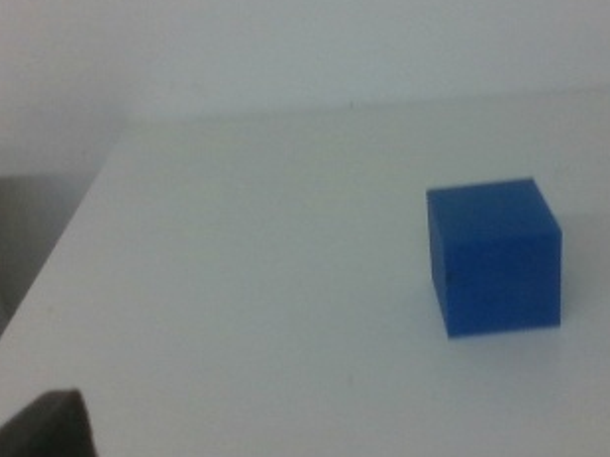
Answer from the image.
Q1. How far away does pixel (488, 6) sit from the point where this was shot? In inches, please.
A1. 23.5 inches

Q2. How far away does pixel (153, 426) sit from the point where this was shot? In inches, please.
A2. 14.9 inches

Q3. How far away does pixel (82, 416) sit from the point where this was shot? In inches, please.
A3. 4.5 inches

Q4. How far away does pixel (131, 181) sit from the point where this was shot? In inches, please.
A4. 23.5 inches

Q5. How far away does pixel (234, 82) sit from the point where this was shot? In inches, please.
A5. 25.5 inches

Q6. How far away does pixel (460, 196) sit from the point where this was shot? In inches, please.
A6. 15.9 inches

